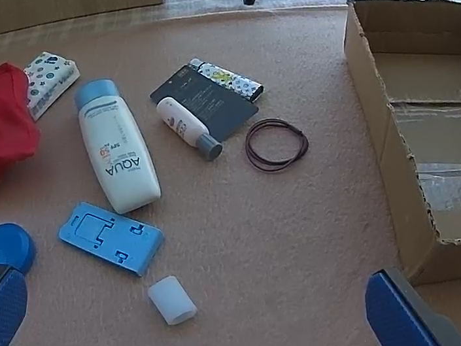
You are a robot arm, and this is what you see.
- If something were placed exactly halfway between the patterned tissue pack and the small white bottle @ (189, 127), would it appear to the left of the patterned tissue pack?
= no
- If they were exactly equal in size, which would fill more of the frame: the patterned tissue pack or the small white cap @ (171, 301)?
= the small white cap
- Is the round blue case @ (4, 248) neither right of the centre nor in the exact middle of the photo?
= yes
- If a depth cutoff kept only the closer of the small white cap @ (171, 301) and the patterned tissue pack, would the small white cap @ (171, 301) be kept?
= yes
